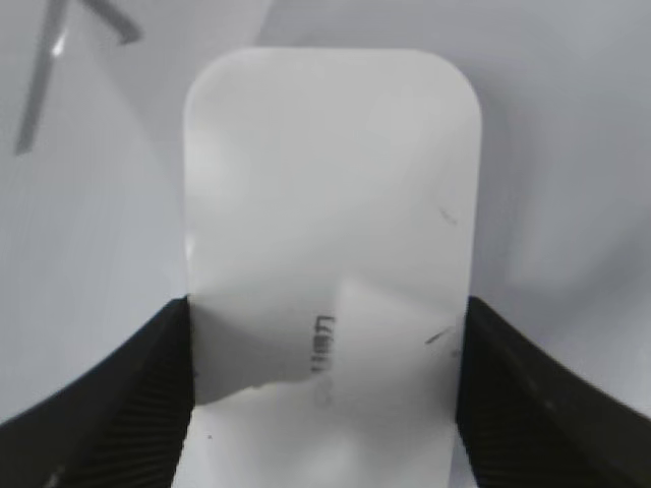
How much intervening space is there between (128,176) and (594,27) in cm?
12.2

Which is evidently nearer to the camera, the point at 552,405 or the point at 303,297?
the point at 552,405

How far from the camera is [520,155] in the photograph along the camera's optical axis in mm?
125

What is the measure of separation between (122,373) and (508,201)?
0.320 feet

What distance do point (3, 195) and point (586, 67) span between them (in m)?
0.16

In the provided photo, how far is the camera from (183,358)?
0.342 ft

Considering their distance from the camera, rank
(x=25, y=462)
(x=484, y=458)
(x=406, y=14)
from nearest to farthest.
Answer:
(x=25, y=462) → (x=484, y=458) → (x=406, y=14)

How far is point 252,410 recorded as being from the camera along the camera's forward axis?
11.1 cm

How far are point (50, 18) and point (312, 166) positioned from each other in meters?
0.08

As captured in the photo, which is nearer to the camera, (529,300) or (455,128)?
(455,128)

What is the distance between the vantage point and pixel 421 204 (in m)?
0.10

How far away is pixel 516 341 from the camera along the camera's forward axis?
0.312ft

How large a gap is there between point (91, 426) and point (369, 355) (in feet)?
0.18

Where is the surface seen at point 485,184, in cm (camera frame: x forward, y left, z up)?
(12.8, -4.1, 1.0)

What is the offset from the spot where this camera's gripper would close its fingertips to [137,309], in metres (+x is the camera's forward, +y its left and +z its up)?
(0.030, 0.056, 0.000)

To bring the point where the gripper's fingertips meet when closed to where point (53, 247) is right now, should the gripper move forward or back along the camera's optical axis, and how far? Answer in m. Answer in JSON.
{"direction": "forward", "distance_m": 0.026}

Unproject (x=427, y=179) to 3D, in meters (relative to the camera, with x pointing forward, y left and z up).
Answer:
(0.101, -0.020, 0.009)

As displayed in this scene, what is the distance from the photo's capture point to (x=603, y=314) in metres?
0.14

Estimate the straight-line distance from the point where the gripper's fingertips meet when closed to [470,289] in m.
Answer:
0.04

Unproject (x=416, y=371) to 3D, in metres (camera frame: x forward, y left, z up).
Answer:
(0.108, -0.019, -0.032)

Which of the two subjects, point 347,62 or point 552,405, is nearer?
point 552,405

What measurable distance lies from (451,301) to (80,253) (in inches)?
4.22

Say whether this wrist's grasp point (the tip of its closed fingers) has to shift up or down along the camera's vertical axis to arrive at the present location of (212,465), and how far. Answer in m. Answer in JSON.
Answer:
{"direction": "down", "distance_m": 0.030}

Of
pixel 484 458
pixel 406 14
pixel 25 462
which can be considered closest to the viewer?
pixel 25 462

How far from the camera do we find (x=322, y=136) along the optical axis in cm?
10.1

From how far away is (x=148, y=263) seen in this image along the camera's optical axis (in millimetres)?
146

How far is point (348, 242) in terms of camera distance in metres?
0.10
